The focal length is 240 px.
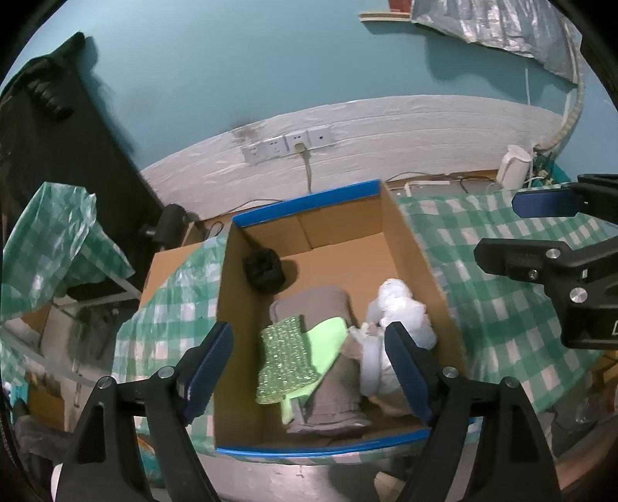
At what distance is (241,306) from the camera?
0.301m

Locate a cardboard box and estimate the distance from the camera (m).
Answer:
(415, 249), 0.238 m

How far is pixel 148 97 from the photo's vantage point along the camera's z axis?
1.817 ft

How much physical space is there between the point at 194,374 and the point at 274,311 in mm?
258

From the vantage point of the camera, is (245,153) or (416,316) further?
(245,153)

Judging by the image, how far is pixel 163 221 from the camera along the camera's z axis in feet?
2.850

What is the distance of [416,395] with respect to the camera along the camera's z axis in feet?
0.232

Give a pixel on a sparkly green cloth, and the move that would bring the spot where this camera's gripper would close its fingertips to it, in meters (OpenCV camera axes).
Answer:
[288, 359], offset (-0.021, 0.076, 0.118)

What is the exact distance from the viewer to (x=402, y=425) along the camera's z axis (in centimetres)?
20.9

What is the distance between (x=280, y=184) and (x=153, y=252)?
634mm

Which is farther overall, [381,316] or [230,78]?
[230,78]

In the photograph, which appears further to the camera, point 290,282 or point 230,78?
point 230,78

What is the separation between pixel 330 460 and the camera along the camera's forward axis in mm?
207

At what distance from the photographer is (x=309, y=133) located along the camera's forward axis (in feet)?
2.510

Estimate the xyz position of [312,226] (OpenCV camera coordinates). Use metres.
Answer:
(0.008, -0.052, 0.362)

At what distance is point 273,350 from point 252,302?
8.9 cm

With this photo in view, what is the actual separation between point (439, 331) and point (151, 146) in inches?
42.11

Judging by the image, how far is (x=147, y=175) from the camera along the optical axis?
0.832 metres

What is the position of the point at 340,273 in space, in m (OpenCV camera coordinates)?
(0.051, 0.020, 0.364)
